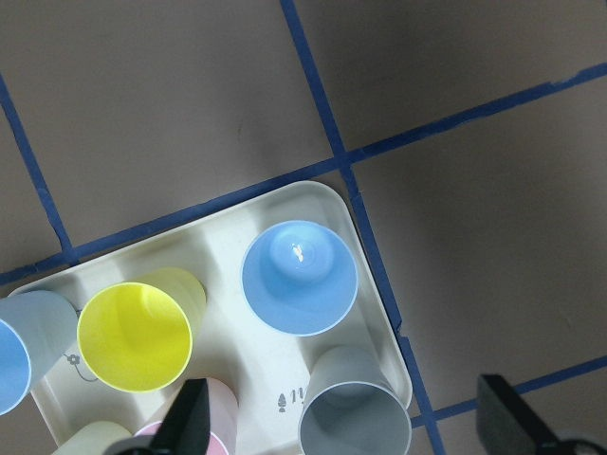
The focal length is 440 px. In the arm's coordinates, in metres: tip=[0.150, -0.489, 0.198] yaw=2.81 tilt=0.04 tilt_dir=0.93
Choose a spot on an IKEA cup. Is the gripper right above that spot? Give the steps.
IKEA cup: pixel (299, 277)
Spot straight below the gripper: (324, 268)
Offset right in the picture ≈ -0.020 m
Offset up in the picture ≈ -0.009 m
Picture right, in the arm's axes = (cos(yaw), sin(yaw)) = (cos(2.81), sin(2.81)) = (-0.946, 0.326)
Picture up, in the arm's axes = (-sin(yaw), cos(yaw)) = (-0.326, -0.946)
Move = offset right × picture right + offset up × picture up = -0.020 × (-0.946, 0.326) + (-0.009) × (-0.326, -0.946) = (0.022, 0.002) m
New position = tip + move = (0.150, -0.489) + (0.022, 0.002) = (0.172, -0.487) m
Length of the move = √(0.022² + 0.002²) = 0.022 m
Lined up (within 0.02 m)? 0.022 ≥ 0.02, so no
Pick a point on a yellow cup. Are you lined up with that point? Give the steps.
Yellow cup: pixel (133, 329)
Spot straight below the gripper: (324, 268)
Offset right in the picture ≈ -0.143 m
Offset up in the picture ≈ -0.040 m
Picture right, in the arm's axes = (cos(yaw), sin(yaw)) = (cos(2.81), sin(2.81)) = (-0.946, 0.326)
Picture up, in the arm's axes = (-sin(yaw), cos(yaw)) = (-0.326, -0.946)
Move = offset right × picture right + offset up × picture up = -0.143 × (-0.946, 0.326) + (-0.040) × (-0.326, -0.946) = (0.148, -0.009) m
New position = tip + move = (0.150, -0.489) + (0.148, -0.009) = (0.298, -0.498) m
Length of the move = √(0.148² + (-0.009)²) = 0.148 m
Lined up (within 0.02 m)? 0.148 ≥ 0.02, so no
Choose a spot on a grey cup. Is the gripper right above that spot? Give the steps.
Grey cup: pixel (353, 417)
Spot straight below the gripper: (324, 268)
Offset right in the picture ≈ 0.022 m
Offset up in the picture ≈ -0.118 m
Picture right, in the arm's axes = (cos(yaw), sin(yaw)) = (cos(2.81), sin(2.81)) = (-0.946, 0.326)
Picture up, in the arm's axes = (-sin(yaw), cos(yaw)) = (-0.326, -0.946)
Move = offset right × picture right + offset up × picture up = 0.022 × (-0.946, 0.326) + (-0.118) × (-0.326, -0.946) = (0.018, 0.119) m
New position = tip + move = (0.150, -0.489) + (0.018, 0.119) = (0.168, -0.370) m
Length of the move = √(0.018² + 0.119²) = 0.120 m
Lined up (within 0.02 m)? 0.120 ≥ 0.02, so no
